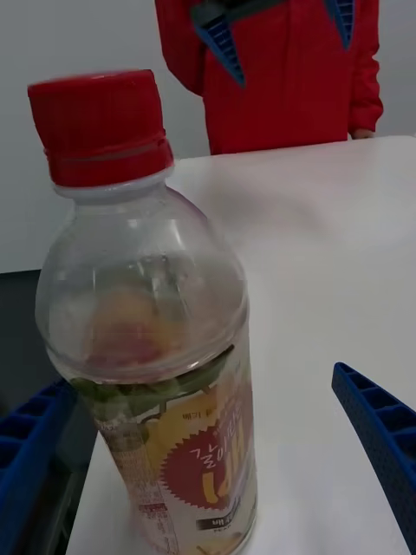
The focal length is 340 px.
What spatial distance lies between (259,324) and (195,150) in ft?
4.436

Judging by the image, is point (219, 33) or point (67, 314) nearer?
point (67, 314)

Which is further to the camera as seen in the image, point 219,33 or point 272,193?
point 272,193

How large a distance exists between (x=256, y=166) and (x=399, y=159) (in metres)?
0.292

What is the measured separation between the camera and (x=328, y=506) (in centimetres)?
18.1

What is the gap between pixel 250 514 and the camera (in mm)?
162

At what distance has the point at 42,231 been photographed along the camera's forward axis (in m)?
1.779

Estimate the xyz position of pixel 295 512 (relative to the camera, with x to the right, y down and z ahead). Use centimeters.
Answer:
(4.9, 12.4, 18.0)

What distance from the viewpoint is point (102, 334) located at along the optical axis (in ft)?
0.283

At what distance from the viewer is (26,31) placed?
124.8cm

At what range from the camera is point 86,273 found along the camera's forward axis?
86mm

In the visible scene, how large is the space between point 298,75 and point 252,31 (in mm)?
145

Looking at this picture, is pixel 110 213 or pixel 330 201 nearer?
pixel 110 213

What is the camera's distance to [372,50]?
0.845 meters

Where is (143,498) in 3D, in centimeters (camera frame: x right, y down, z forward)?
(-2.3, 8.1, 12.5)

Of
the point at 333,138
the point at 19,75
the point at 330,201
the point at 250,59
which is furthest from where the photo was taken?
the point at 19,75

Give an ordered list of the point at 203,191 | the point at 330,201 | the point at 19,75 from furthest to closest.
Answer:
the point at 19,75
the point at 203,191
the point at 330,201

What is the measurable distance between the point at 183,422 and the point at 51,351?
0.043 m

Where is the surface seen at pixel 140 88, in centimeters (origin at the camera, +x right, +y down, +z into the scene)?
(-1.4, -4.2, 7.4)

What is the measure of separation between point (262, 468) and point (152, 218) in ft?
0.580

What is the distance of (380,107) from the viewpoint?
2.903ft

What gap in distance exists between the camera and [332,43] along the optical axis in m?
0.775

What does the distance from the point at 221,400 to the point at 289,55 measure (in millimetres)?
887
